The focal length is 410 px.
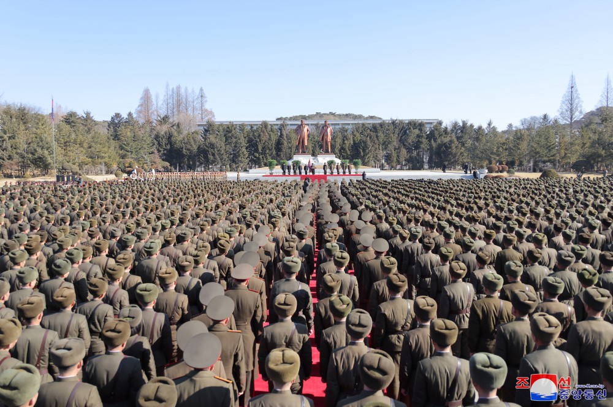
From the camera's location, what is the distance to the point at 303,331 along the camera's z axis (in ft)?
12.1

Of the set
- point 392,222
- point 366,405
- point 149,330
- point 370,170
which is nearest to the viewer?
point 366,405

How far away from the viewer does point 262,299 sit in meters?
5.05

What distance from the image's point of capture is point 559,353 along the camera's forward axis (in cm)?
310

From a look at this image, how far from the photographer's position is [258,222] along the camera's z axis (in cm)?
1106

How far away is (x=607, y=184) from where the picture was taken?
20.5 meters

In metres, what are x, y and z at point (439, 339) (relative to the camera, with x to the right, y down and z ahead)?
(0.95, 0.97, 2.96)

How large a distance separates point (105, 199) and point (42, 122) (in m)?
43.5

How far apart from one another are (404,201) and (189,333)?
12063 mm

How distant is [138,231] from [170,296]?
3.72m

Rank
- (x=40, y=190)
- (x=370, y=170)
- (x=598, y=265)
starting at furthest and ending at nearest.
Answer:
(x=370, y=170), (x=40, y=190), (x=598, y=265)

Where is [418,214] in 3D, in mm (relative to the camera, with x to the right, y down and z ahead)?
(2610, 250, 9625)

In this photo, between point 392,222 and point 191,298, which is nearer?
point 191,298

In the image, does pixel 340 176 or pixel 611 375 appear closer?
pixel 611 375

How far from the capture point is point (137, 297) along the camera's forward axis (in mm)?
3936

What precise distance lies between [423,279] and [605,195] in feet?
46.0

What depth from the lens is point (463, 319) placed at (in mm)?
4656

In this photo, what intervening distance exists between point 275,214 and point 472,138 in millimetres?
69749

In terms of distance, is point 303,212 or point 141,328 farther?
point 303,212

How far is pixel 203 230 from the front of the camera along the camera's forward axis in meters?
8.57

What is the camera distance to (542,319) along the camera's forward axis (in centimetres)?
315

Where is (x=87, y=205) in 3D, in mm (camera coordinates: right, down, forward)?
(-7336, 51, 13812)

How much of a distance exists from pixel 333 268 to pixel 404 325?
1640 mm
